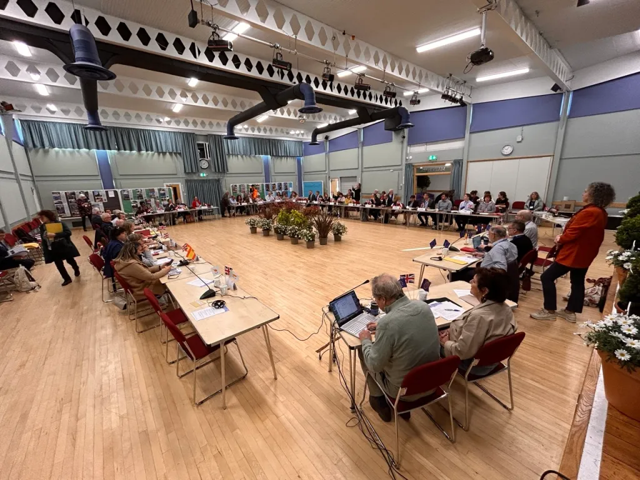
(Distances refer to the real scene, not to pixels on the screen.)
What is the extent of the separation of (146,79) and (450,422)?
10892 mm

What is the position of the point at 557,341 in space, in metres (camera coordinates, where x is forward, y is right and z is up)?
(2.92, 2.70, -1.15)

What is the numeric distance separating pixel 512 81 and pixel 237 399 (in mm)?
11997

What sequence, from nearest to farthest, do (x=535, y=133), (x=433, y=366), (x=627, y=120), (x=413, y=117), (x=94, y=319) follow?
(x=433, y=366)
(x=94, y=319)
(x=627, y=120)
(x=535, y=133)
(x=413, y=117)

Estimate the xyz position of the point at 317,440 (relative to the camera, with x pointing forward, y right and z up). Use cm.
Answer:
(191, -2, -149)

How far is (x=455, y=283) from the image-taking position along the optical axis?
2809 mm

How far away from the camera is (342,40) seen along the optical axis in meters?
5.61

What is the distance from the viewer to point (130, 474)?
1.72 meters

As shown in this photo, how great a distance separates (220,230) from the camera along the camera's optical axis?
33.5 ft

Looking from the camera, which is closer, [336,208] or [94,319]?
[94,319]

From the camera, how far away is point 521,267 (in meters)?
3.70

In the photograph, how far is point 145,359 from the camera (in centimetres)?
287

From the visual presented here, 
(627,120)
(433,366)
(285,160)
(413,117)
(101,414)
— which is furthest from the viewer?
(285,160)

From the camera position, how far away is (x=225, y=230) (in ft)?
33.4

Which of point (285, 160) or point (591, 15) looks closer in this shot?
point (591, 15)

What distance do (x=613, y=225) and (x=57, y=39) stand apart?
557 inches

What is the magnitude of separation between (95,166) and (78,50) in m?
10.4

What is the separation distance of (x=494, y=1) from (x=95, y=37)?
662 centimetres

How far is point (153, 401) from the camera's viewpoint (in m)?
2.31

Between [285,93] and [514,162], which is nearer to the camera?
[285,93]

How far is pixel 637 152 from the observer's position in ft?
23.4

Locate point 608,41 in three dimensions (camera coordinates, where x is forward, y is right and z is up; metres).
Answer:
(6.24, 7.01, 4.82)

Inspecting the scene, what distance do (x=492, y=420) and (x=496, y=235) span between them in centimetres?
216
